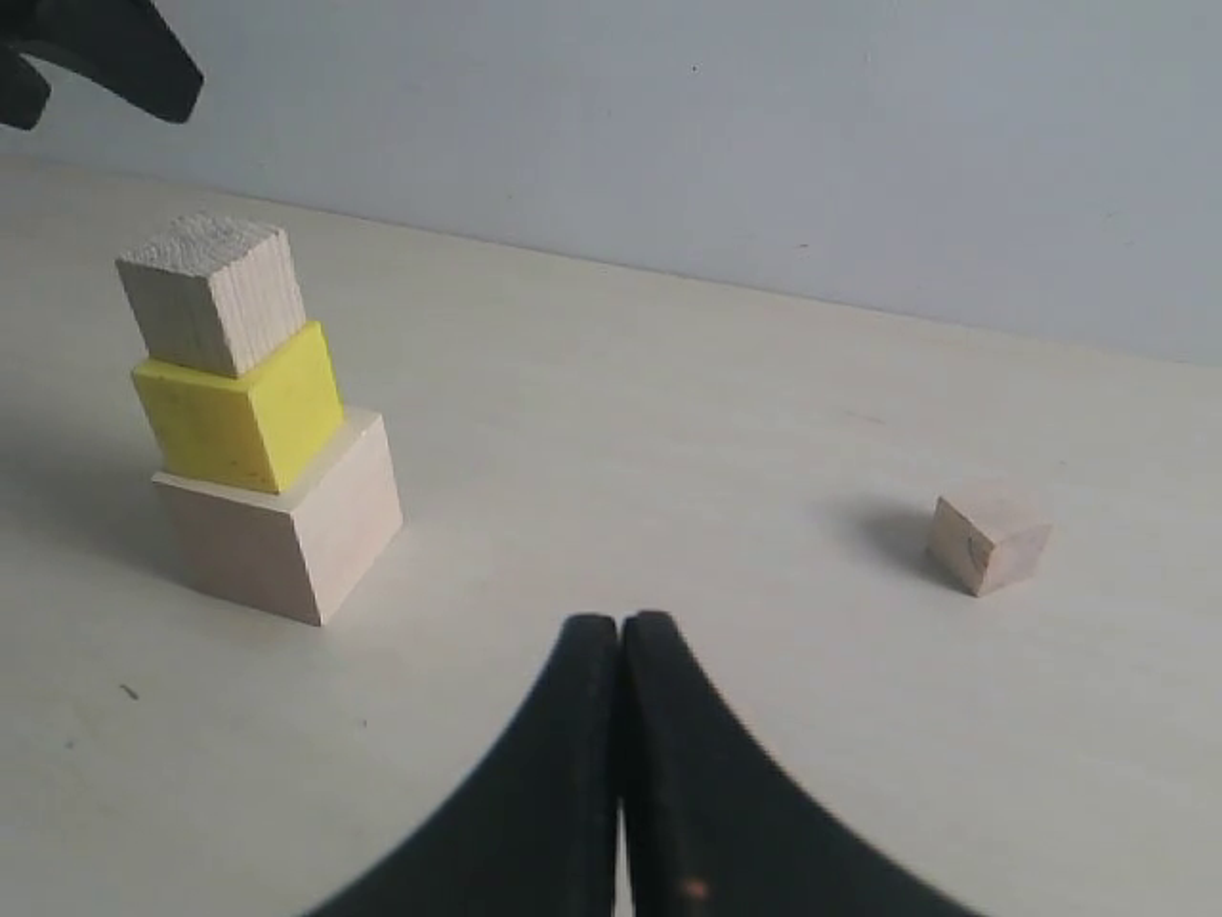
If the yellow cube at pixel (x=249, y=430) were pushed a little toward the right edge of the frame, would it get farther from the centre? no
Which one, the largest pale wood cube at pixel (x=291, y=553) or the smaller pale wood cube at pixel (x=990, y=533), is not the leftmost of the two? the smaller pale wood cube
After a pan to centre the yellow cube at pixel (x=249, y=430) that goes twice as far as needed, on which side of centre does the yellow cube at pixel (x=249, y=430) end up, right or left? right
